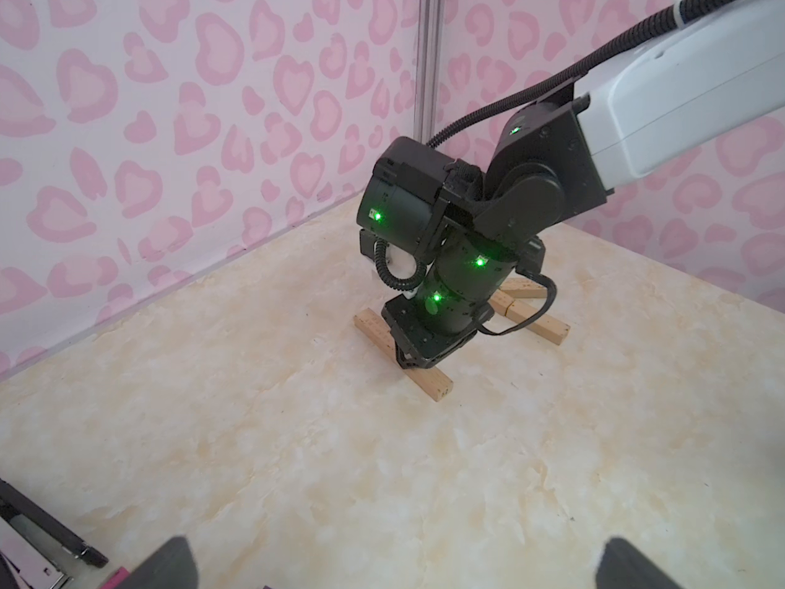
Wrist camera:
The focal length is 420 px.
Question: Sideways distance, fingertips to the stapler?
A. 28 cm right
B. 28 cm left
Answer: B

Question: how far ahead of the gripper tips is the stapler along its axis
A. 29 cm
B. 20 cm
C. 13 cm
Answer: C

